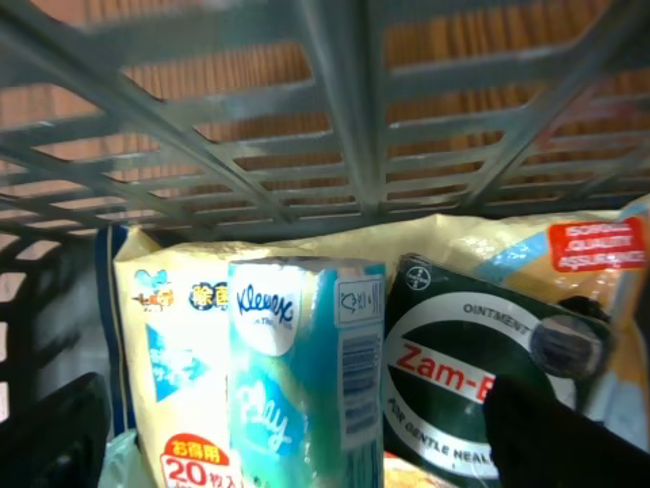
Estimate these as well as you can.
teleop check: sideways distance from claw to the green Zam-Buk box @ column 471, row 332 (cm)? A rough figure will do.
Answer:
right by 6 cm
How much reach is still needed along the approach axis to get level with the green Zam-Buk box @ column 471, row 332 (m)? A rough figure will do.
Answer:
about 0.04 m
